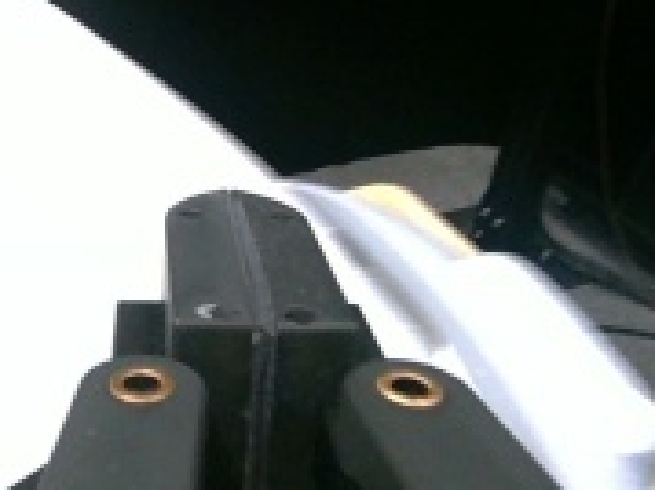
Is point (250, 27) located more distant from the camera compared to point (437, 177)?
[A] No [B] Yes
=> A
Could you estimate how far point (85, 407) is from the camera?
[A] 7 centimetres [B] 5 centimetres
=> A
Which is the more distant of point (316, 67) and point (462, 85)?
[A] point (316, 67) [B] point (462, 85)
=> B
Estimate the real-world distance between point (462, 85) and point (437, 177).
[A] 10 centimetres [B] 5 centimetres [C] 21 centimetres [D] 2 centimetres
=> C
